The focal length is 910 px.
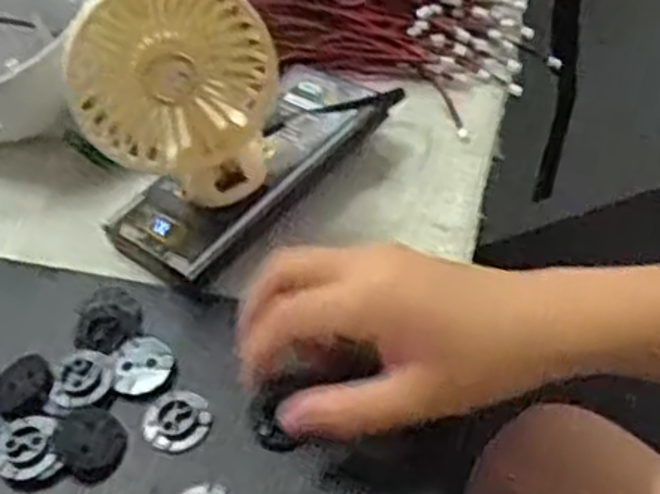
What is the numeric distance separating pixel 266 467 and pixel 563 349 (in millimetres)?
128

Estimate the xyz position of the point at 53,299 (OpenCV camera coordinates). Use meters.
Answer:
(-0.133, 0.025, 0.445)

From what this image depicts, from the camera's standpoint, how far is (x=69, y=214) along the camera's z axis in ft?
1.607

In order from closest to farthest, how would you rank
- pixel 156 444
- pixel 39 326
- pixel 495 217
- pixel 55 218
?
1. pixel 156 444
2. pixel 39 326
3. pixel 55 218
4. pixel 495 217

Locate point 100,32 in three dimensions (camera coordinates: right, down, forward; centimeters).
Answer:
(-9.3, -8.7, 37.2)

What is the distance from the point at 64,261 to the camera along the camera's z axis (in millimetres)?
467

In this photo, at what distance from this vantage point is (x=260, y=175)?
439 mm

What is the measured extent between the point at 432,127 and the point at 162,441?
23.0cm

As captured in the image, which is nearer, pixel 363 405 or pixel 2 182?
pixel 363 405

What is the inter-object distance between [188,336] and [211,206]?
6.2 cm

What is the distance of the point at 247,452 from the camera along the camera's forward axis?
0.380 m

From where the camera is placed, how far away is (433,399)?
0.345 meters

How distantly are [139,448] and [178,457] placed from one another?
0.058ft

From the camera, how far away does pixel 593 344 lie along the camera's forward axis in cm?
34.5

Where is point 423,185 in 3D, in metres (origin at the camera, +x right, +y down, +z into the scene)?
(0.050, -0.033, 0.484)

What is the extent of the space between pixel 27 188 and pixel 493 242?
71.1cm

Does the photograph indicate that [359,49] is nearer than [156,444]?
No

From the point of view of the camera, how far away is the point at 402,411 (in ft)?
1.131

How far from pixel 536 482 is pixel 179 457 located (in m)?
0.359

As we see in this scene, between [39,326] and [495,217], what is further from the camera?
[495,217]

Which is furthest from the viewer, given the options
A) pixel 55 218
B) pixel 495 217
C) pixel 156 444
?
pixel 495 217

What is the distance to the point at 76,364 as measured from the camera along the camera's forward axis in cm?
41.0

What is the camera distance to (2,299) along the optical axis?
0.449m
